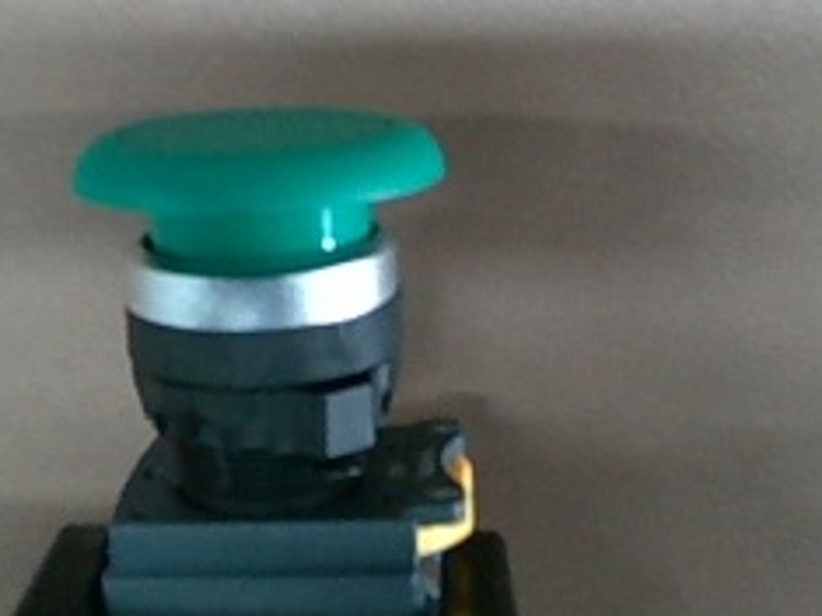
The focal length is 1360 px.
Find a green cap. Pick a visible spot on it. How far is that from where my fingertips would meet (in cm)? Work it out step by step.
Where the fingertips would meet: at (287, 614), depth ≈ 16.4 cm
Green cap: at (239, 187), depth ≈ 13.6 cm
Forward = object depth - fingertip depth = 13.6 - 16.4 = -2.8 cm
Right of the fingertips ≈ -0.3 cm
Down from the fingertips ≈ -5.3 cm
Distance = √(forward² + right² + down²) = √((-2.8)² + (-0.3)² + (-5.3)²) = 6.0 cm
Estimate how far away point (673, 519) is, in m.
0.17
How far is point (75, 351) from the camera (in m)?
0.18
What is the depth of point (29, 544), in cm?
18.3
